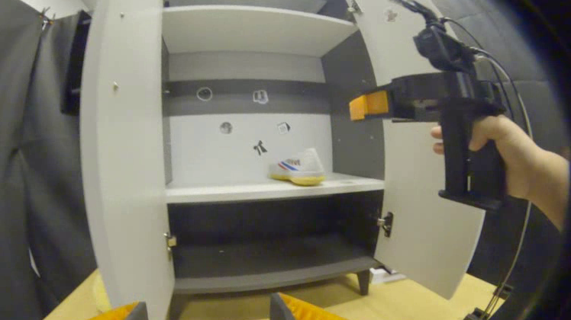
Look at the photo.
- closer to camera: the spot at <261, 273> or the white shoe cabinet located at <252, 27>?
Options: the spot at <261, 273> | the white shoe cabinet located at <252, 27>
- the spot at <261, 273>
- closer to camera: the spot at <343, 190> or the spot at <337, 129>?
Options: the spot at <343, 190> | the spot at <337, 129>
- the spot at <343, 190>
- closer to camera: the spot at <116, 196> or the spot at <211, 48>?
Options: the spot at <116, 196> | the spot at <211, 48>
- the spot at <116, 196>
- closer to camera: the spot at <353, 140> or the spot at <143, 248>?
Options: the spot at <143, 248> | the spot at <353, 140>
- the spot at <143, 248>
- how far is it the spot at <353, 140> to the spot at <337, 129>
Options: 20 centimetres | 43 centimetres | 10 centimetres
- 10 centimetres
